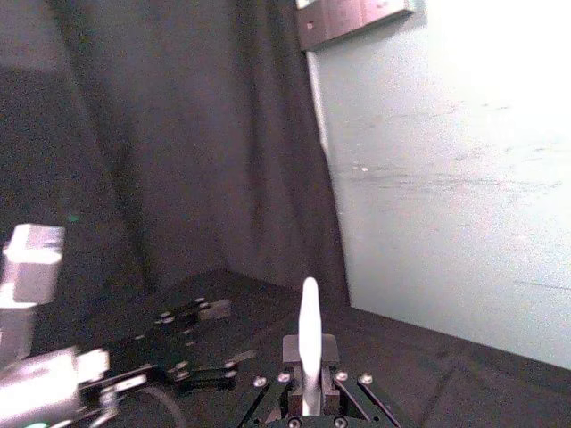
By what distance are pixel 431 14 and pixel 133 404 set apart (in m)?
0.78

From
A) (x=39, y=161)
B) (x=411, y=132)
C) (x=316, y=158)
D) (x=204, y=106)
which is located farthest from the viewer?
(x=316, y=158)

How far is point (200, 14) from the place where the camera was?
72.8cm

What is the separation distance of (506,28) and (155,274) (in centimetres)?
80.8

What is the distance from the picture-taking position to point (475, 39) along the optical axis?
596mm

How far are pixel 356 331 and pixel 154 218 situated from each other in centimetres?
48.9

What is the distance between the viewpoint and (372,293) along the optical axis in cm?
91.0

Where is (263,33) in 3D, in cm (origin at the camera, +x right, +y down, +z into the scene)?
(-4.7, -40.9, 78.6)

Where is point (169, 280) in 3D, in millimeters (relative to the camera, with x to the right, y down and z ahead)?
(-262, 150, 800)

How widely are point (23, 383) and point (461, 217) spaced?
0.71m

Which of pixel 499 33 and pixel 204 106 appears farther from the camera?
pixel 204 106

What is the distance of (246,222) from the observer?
0.86 meters

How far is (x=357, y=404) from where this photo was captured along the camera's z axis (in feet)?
0.39

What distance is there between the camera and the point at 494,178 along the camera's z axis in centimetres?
63.7

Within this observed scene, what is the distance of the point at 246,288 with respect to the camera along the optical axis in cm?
71.2

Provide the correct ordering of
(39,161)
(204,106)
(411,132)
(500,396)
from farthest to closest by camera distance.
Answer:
1. (204,106)
2. (411,132)
3. (39,161)
4. (500,396)

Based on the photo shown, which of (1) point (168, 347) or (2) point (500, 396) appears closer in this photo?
(1) point (168, 347)

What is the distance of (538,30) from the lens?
1.762 feet

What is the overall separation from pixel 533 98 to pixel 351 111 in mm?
348

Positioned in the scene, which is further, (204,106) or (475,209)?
(204,106)

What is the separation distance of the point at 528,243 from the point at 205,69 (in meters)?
0.72

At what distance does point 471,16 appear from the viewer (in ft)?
1.94

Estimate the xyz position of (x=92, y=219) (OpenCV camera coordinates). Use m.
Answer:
(-0.377, 0.010, 0.684)
